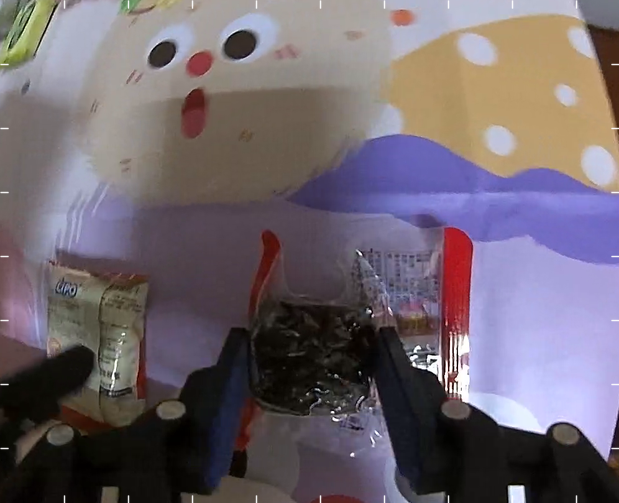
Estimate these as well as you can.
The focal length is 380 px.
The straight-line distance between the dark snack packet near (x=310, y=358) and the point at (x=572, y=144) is 0.133 m.
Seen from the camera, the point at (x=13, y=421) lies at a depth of 0.073 m.
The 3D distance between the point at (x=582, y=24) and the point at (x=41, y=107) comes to 0.311 m.
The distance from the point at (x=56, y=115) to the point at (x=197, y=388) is 0.192 m.
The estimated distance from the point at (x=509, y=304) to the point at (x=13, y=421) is 0.166 m.
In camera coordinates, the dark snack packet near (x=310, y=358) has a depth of 0.113 m.
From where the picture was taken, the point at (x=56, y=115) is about 0.180 m away.
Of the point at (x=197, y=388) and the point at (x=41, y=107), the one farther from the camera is the point at (x=41, y=107).
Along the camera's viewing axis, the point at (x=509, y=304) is 0.126 m out.
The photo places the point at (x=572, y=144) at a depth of 0.125 m.
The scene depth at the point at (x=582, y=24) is 0.125 m.
